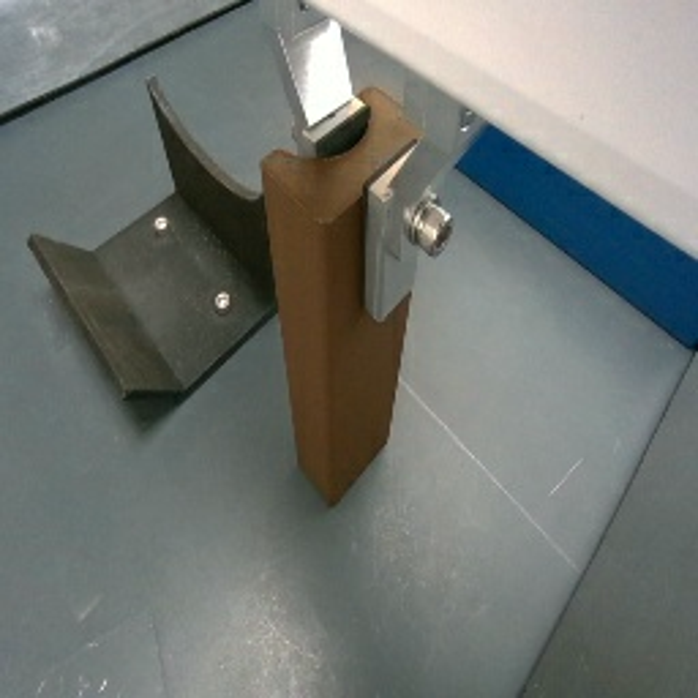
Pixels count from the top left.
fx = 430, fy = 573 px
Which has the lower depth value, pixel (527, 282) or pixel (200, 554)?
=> pixel (200, 554)
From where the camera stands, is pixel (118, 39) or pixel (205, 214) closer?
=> pixel (205, 214)
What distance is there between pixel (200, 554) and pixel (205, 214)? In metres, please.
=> 0.175 m
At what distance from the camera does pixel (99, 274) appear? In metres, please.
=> 0.284 m
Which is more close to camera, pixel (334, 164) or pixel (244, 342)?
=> pixel (334, 164)
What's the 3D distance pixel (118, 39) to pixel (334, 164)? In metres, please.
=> 0.399 m
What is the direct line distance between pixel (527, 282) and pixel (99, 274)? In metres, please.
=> 0.297 m
